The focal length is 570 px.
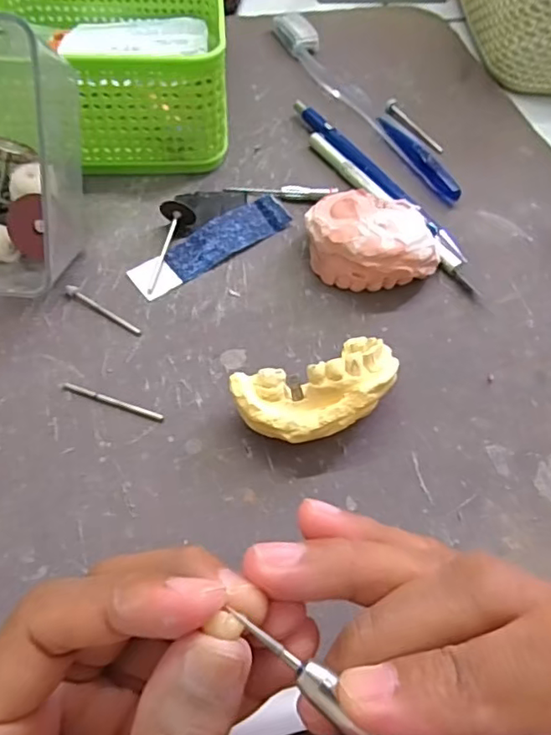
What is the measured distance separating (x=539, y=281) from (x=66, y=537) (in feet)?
0.80

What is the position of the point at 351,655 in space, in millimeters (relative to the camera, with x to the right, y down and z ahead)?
(16, 62, 122)

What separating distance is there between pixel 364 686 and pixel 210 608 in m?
0.03

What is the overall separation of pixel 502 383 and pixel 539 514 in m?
0.06

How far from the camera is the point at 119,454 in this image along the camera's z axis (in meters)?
0.22

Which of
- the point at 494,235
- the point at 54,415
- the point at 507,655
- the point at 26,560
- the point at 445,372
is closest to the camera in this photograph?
the point at 507,655

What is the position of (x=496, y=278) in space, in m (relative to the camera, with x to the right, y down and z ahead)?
(0.110, -0.044, 0.284)

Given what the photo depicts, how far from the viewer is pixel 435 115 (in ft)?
1.15

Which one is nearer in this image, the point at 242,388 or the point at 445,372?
the point at 242,388

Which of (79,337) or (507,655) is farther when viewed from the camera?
(79,337)

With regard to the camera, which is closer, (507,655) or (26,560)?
(507,655)

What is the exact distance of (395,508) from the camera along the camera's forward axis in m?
0.22

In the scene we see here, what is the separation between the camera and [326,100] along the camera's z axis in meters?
0.35

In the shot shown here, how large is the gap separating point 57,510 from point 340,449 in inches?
4.34

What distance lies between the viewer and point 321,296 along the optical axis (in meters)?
0.27

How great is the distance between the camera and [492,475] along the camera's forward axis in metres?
0.23

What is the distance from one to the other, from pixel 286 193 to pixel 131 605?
0.23 metres

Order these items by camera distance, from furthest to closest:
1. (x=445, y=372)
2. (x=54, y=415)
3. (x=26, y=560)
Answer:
(x=445, y=372)
(x=54, y=415)
(x=26, y=560)

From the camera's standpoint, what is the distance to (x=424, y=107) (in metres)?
0.35

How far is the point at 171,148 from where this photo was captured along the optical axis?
11.55 inches

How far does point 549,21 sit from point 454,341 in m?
0.21

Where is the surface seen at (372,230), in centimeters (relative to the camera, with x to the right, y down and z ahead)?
(4.3, -6.1, 25.4)

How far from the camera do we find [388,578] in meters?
0.13
